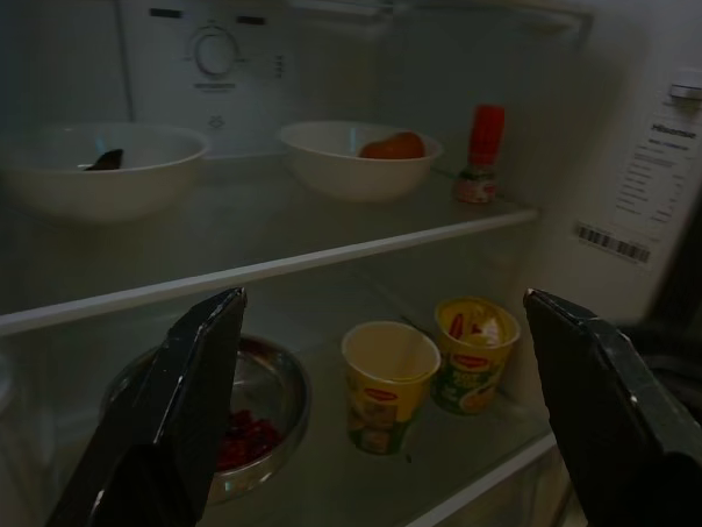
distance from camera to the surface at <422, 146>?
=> about 434 millimeters
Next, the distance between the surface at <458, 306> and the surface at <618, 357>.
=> about 445 millimeters
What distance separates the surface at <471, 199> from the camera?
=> about 453 millimeters
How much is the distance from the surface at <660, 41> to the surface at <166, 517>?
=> about 427 millimeters
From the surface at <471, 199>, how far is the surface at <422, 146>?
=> about 72 millimeters
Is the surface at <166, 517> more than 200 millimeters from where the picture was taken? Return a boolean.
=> false
